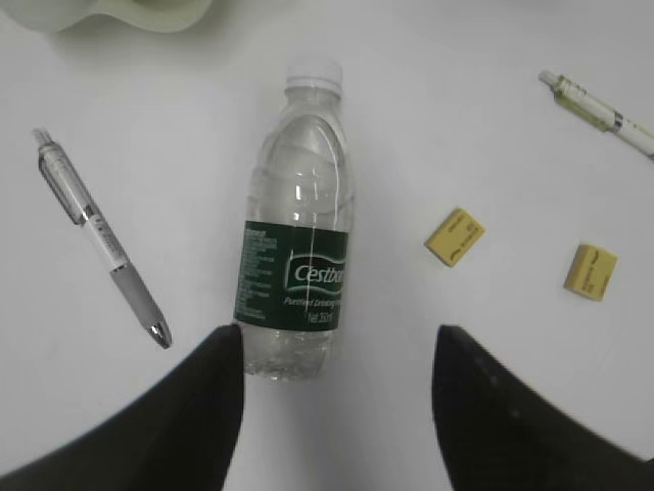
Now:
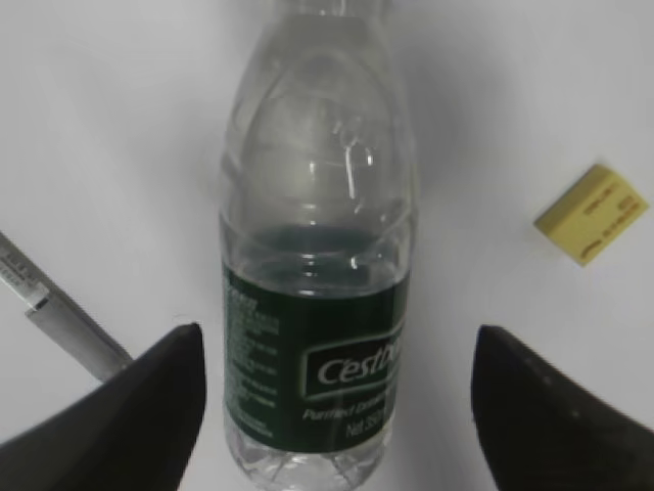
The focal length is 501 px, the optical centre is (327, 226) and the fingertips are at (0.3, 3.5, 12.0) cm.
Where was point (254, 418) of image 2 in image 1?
[255, 309]
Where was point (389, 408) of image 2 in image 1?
[334, 322]
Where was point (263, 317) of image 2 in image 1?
[268, 240]
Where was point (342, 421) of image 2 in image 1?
[306, 309]
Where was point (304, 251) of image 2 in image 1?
[295, 203]
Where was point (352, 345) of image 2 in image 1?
[314, 257]
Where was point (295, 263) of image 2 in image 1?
[290, 209]
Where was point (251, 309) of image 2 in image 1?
[262, 237]
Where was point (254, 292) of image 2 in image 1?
[265, 226]
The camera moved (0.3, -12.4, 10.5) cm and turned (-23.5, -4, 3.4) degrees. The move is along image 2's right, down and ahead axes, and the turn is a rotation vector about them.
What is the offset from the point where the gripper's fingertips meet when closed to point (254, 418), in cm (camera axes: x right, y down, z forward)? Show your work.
Match in image 1: (255, 309)
Lens distortion: small
Without the rotation = (255, 309) rotated by (23.5, 4, -3.4) degrees = (289, 104)
Shift in y = 104 − 418 = -314 px
Pixels from centre = 104 − 226 = -122 px
Depth = (focal length × move down − pixels from centre × move ahead) ÷ shift = (501 × (-12.4) − (-122) × 10.5) ÷ (-314) = (-6212.4 − (-1281)) ÷ (-314) = -4931.4 ÷ (-314) = 15.7 cm
Right of the camera = (x − centre x) × depth ÷ focal length = (254 − 327) × 15.7 ÷ 501 = -2.3 cm
Down from the camera = (y − centre y) × depth ÷ focal length = (418 − 226) × 15.7 ÷ 501 = 6.0 cm
From the fingertips = (right, down, depth) − fingertips = (-2.3, 6.0, 15.7) − (0.3, 3.5, 12.0) = (-2.6, 2.5, 3.7) cm
Between the fingers? no
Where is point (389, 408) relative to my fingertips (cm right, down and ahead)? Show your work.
Match in image 1: (334, 322)
Lens distortion: small
Without the rotation = (334, 322) rotated by (23.5, 4, -3.4) degrees = (369, 112)
Shift in y = 112 − 408 = -296 px
Pixels from centre = 112 − 226 = -114 px
Depth = (focal length × move down − pixels from centre × move ahead) ÷ shift = (501 × (-12.4) − (-114) × 10.5) ÷ (-296) = (-6212.4 − (-1197)) ÷ (-296) = -5015.4 ÷ (-296) = 16.9 cm
Right of the camera = (x − centre x) × depth ÷ focal length = (389 − 327) × 16.9 ÷ 501 = 2.1 cm
Down from the camera = (y − centre y) × depth ÷ focal length = (408 − 226) × 16.9 ÷ 501 = 6.1 cm
From the fingertips = (right, down, depth) − fingertips = (2.1, 6.1, 16.9) − (0.3, 3.5, 12.0) = (1.8, 2.6, 4.9) cm
Between the fingers? no
